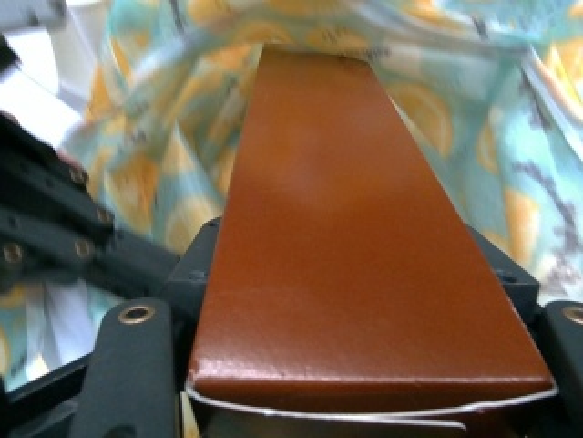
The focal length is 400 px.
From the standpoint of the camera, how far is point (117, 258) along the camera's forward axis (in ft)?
0.516

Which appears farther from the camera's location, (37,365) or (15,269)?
(37,365)

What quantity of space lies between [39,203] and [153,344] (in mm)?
123

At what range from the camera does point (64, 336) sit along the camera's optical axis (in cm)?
17.4

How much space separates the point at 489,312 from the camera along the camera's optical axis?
6.6 cm

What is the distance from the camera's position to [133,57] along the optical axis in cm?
18.6

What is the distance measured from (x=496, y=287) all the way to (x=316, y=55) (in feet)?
0.520

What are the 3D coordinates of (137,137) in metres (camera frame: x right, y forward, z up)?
(-0.073, 0.189, 0.038)

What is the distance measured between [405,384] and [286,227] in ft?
0.123

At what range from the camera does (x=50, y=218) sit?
0.156 m

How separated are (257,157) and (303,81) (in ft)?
0.268

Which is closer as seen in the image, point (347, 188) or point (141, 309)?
point (141, 309)

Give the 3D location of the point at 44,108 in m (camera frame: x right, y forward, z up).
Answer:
(-0.174, 0.280, 0.078)

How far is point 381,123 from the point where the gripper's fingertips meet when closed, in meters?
0.048

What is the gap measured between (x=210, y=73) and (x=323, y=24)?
59mm

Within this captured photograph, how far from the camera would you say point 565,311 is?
0.068m

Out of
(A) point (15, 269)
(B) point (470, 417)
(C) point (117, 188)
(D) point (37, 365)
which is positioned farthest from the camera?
(C) point (117, 188)

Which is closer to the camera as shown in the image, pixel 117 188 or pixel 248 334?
pixel 248 334

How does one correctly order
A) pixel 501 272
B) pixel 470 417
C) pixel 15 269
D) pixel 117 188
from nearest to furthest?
1. pixel 470 417
2. pixel 501 272
3. pixel 15 269
4. pixel 117 188

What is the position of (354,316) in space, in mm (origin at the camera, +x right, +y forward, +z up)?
(10, 64, -16)

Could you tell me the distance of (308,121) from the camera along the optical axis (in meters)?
0.129

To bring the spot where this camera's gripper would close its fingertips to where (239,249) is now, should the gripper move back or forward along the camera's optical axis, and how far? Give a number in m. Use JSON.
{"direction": "back", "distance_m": 0.037}

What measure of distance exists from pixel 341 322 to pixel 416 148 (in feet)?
0.227

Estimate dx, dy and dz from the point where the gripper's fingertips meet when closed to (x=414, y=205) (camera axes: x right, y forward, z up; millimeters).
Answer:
(17, -24, 9)

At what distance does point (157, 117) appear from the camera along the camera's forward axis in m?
0.190

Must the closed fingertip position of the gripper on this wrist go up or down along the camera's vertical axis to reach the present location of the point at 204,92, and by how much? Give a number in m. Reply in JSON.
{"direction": "up", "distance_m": 0.069}

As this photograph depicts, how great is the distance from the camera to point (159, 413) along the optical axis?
0.049 meters
